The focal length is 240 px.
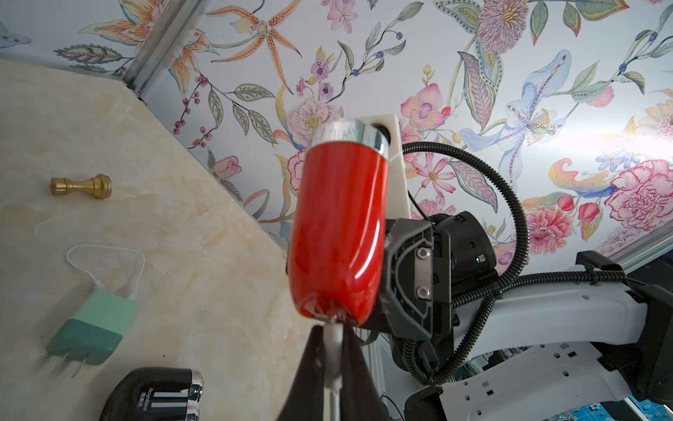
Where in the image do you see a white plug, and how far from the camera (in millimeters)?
[333,346], 76 millimeters

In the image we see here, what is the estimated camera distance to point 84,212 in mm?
273

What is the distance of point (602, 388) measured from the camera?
0.805 feet

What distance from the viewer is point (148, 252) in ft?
0.995

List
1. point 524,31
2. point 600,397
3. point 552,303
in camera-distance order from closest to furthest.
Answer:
point 552,303 < point 600,397 < point 524,31

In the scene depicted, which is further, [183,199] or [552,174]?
[552,174]

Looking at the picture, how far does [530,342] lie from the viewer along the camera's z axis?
22.6 centimetres

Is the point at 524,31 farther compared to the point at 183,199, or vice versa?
the point at 524,31

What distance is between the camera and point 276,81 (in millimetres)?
523

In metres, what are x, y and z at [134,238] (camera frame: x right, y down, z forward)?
(-0.253, 0.039, 0.301)

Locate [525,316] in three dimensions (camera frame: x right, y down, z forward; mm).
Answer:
(180, 97, 220)

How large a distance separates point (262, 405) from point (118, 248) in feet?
0.815

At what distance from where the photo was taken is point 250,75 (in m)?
0.524

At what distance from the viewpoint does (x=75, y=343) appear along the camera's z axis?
0.191m

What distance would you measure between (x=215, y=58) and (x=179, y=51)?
82 mm

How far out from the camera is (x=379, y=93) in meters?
0.513

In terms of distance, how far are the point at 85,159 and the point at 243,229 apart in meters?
0.247

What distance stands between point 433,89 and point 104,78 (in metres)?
0.642
